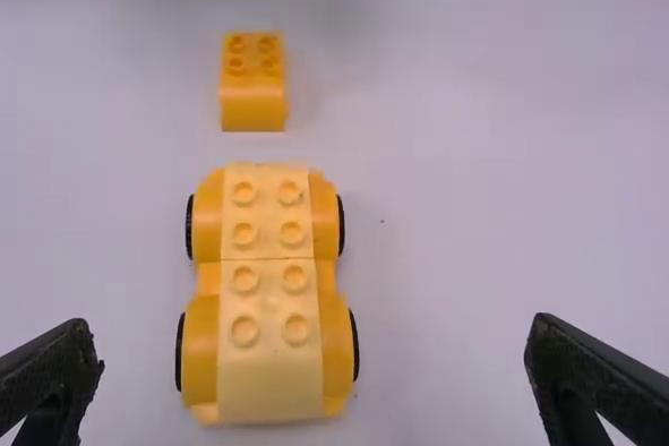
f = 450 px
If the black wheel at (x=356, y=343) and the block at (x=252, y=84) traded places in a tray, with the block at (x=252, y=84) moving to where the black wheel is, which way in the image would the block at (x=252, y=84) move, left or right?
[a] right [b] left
[a] right
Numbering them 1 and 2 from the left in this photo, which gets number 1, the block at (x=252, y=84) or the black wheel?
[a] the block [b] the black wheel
[a] the block
